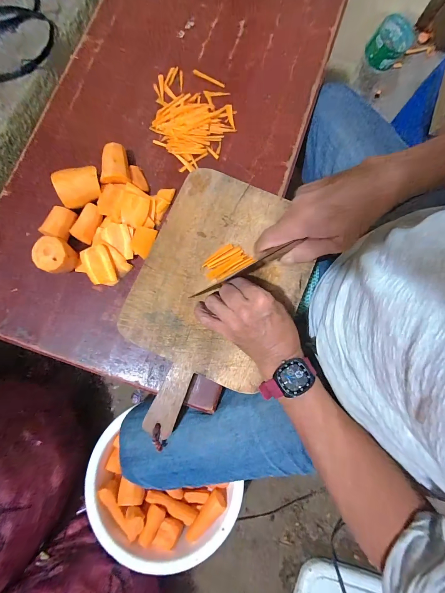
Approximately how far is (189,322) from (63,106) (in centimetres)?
45.0

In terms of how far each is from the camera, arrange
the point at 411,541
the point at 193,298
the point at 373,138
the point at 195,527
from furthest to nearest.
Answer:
the point at 195,527 → the point at 373,138 → the point at 193,298 → the point at 411,541

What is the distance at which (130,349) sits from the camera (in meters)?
0.39

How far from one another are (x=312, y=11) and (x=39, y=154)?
1.876ft

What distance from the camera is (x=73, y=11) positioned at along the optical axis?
0.57 m

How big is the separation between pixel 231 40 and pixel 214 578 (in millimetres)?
1287

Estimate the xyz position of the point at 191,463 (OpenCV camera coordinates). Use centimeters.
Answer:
(-4.4, 23.0, 35.7)

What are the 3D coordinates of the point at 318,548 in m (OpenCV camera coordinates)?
(0.262, 0.691, 0.720)

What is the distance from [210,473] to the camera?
14.25 inches

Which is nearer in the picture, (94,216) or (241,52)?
(94,216)

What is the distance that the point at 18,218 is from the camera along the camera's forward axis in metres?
0.41

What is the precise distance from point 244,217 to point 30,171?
35.8 centimetres

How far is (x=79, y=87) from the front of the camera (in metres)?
0.46

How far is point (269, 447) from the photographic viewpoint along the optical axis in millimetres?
346

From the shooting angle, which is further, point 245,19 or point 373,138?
point 245,19

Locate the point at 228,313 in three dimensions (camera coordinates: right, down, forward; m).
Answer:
(0.007, 0.021, 0.314)

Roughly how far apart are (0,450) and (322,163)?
2.623 feet

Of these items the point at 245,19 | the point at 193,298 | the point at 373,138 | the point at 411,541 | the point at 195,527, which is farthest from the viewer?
the point at 195,527

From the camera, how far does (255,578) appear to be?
714mm

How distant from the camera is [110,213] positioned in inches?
15.67

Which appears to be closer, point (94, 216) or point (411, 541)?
point (411, 541)

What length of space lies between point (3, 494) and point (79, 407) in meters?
0.21

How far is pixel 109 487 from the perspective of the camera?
24.38 inches
